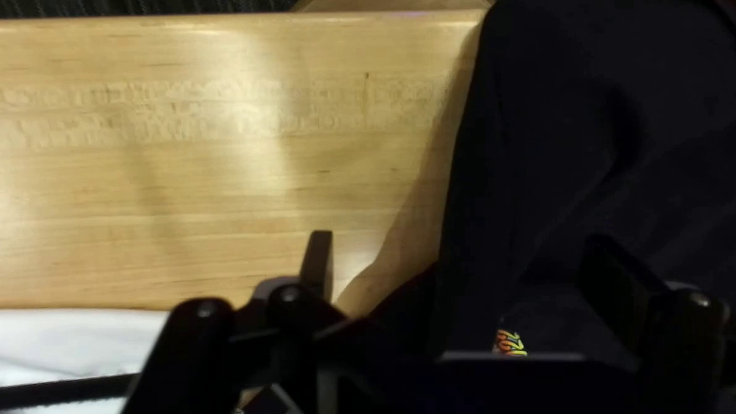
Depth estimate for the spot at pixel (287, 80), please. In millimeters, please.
Roughly 202 millimeters from the viewpoint.
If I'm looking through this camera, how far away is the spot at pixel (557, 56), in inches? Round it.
It's roughly 8 inches from the lens.
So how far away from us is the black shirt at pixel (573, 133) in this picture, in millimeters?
Maybe 211 millimeters.
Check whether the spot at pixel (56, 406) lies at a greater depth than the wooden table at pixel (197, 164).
yes
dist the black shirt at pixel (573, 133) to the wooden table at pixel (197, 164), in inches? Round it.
Best guess: 7 inches.
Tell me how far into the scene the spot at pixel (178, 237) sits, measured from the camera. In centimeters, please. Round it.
Close to 22 centimeters.
